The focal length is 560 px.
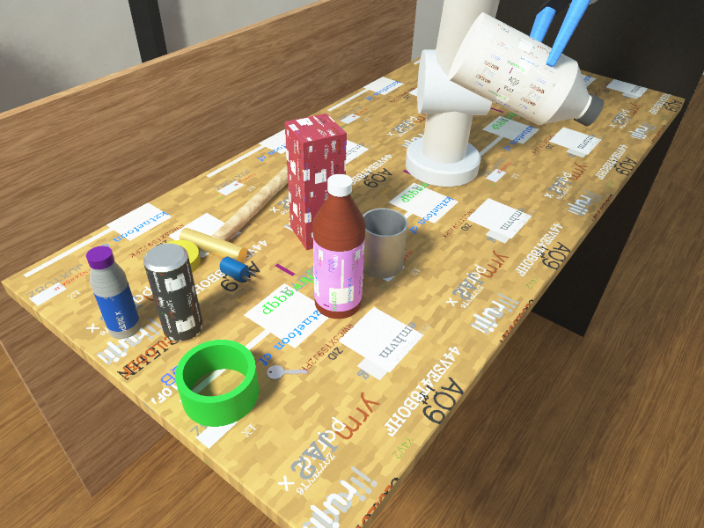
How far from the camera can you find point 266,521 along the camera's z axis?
1.447m

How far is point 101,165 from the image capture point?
1.079m

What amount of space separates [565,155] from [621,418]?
961 mm

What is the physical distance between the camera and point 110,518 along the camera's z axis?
1.441 m

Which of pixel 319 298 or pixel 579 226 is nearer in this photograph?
pixel 319 298

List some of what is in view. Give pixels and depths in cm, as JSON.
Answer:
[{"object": "mug", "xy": [385, 248], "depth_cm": 82.5}, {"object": "hammer", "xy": [236, 223], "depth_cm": 92.1}, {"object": "bottle", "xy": [522, 75], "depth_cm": 53.8}, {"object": "key", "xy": [280, 372], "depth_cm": 72.2}]

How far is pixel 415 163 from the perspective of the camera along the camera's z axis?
1.057 m

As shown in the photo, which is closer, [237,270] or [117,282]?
[117,282]

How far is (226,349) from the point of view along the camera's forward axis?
0.701 m

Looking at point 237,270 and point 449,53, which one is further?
point 449,53

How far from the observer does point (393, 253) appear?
0.837 metres

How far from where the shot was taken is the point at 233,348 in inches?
27.38

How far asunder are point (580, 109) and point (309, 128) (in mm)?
382

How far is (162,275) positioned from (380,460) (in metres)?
0.335

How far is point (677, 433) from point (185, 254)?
5.292 feet

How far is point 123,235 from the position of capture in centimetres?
92.5

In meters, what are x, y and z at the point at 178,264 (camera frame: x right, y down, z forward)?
(-0.209, 0.001, 0.678)

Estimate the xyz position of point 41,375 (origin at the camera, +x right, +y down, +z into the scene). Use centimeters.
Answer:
(-64.8, 23.3, 117.8)
